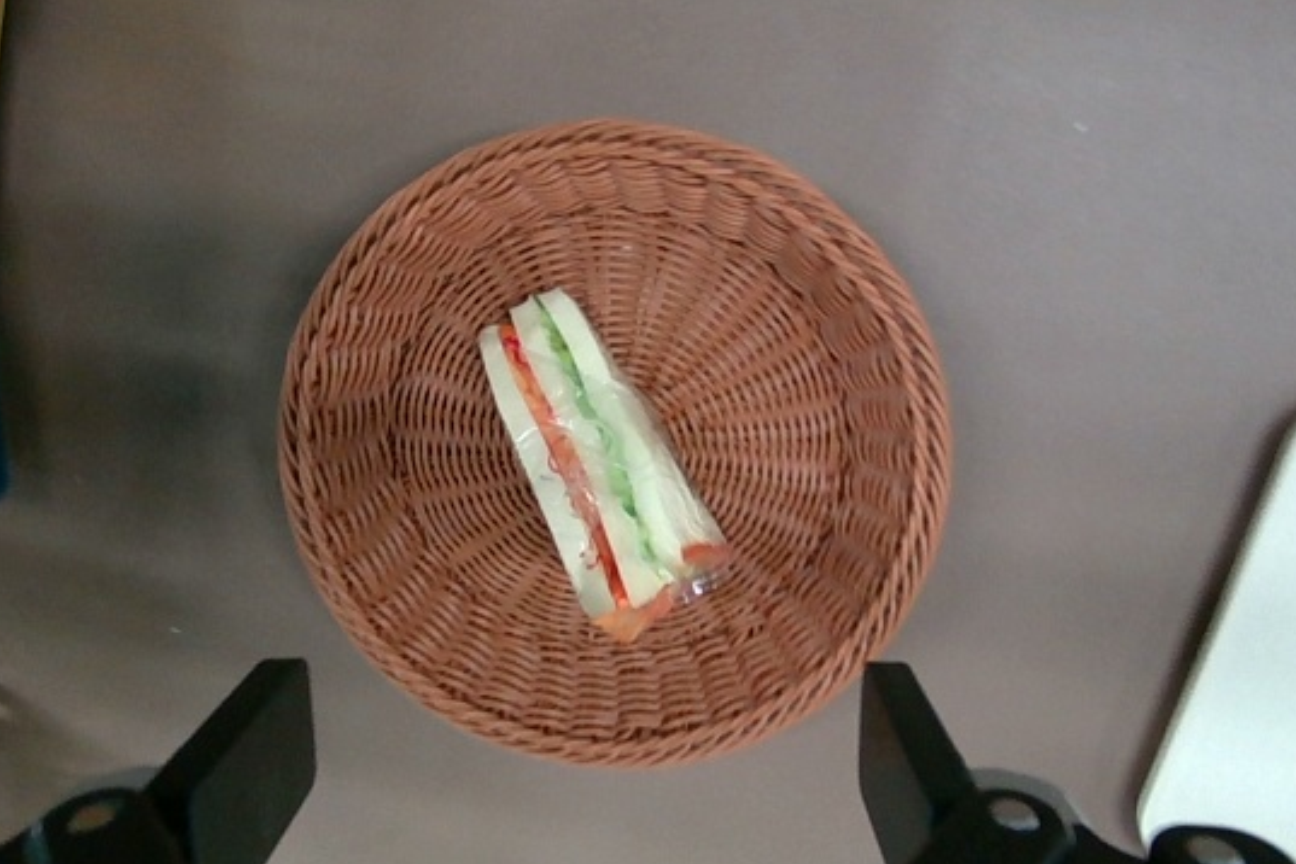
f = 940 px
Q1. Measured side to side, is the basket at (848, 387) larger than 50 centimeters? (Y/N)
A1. N.

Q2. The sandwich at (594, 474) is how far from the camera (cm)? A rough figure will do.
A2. The depth is 36 centimeters.

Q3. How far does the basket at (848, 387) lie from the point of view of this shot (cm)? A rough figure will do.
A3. Roughly 43 centimeters.

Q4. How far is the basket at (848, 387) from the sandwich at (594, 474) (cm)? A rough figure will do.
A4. 14 centimeters or so.

